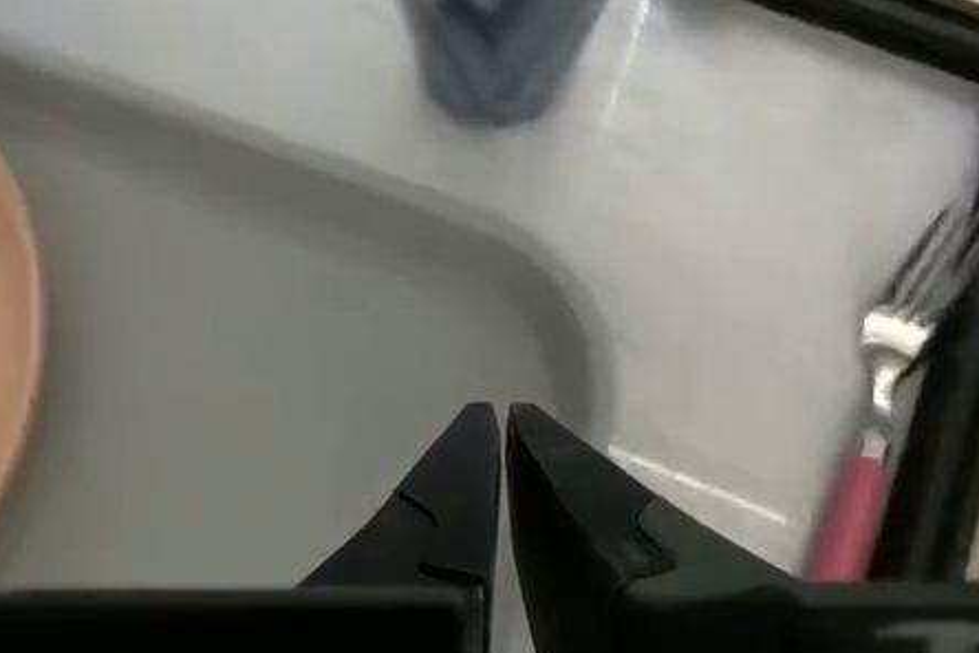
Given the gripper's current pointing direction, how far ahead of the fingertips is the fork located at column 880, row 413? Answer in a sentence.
Along where the gripper points, the separation between its tips and the fork located at column 880, row 413 is 136 millimetres.
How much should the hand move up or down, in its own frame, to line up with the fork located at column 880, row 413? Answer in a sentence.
The TCP, moving up or down in the gripper's frame to center on the fork located at column 880, row 413, needs to go 66 millimetres down.
